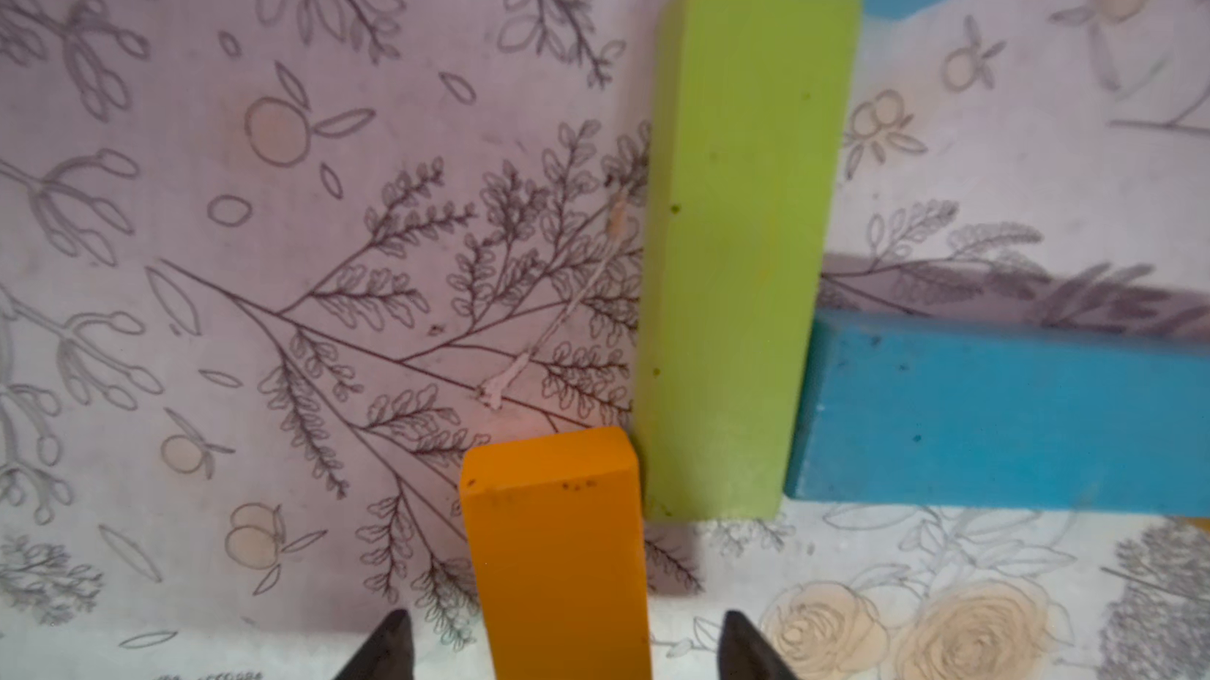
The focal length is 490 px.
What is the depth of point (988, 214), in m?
0.085
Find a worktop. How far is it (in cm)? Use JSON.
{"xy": [113, 292], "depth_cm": 7.5}
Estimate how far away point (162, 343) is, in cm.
7.8
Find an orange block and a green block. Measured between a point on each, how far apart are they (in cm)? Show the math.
Orange block: at (564, 603), depth ~ 7.9 cm
Green block: at (739, 244), depth ~ 7.1 cm
Difference across the image ~ 5.8 cm
Depth difference = 7.9 - 7.1 = 0.8 cm
Distance = sqrt(difference across the image**2 + depth difference**2) = sqrt(5.8**2 + 0.8**2) = 5.9 cm
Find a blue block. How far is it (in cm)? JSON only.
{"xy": [1025, 420], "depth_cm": 8.2}
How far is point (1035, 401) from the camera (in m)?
0.081
